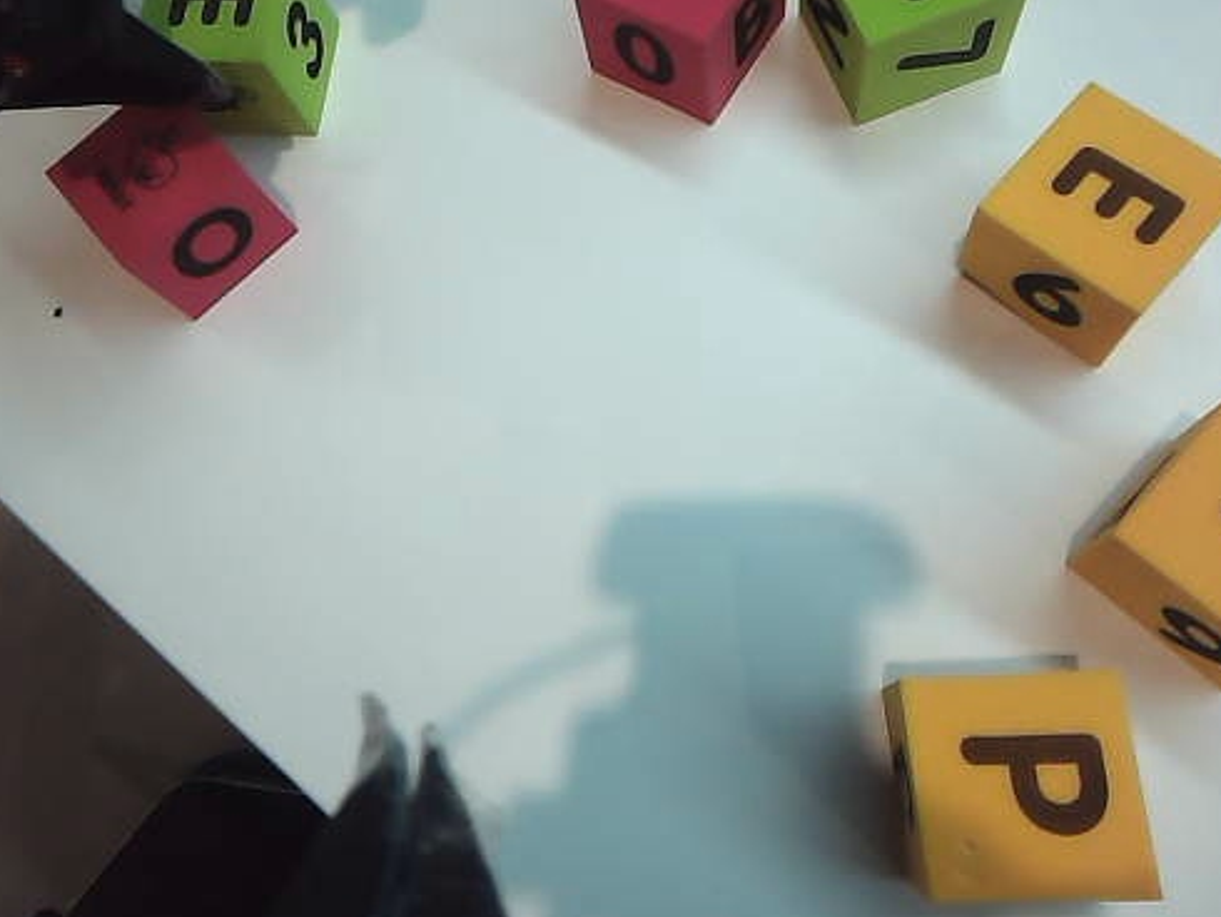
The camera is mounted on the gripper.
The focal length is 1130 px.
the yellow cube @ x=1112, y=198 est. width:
6 centimetres
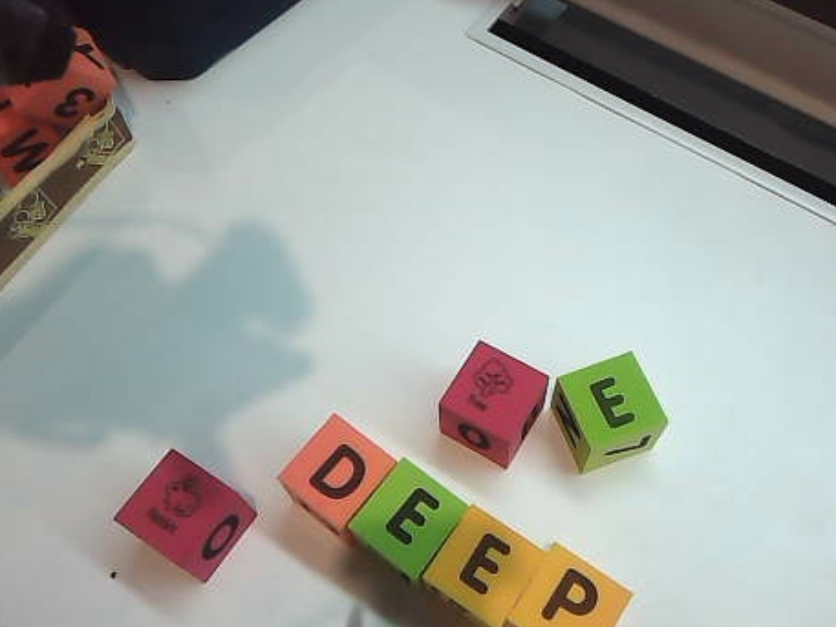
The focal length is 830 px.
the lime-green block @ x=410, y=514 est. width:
5 centimetres
